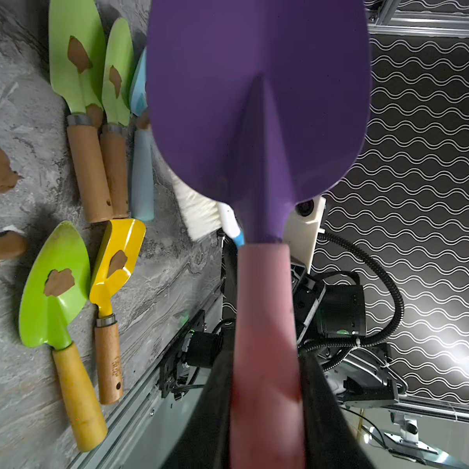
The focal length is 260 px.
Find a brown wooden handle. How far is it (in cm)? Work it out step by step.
Location: (112, 139)
Edges: (111, 125), (119, 217)
Apparent size = √((119 − 111)² + (217 − 125)²) = 92 px
Real size ≈ 8.9 cm
Depth = focal length × real size / apparent size = 260 × 8.9 / 92 = 25.2 cm
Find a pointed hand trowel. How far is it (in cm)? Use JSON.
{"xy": [55, 294], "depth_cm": 23.4}
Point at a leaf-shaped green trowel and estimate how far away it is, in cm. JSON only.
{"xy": [76, 30], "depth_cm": 22.2}
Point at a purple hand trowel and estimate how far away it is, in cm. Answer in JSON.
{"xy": [258, 69], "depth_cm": 9.7}
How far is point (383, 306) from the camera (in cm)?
81.2
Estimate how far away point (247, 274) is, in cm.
8.7
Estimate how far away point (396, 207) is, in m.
0.77
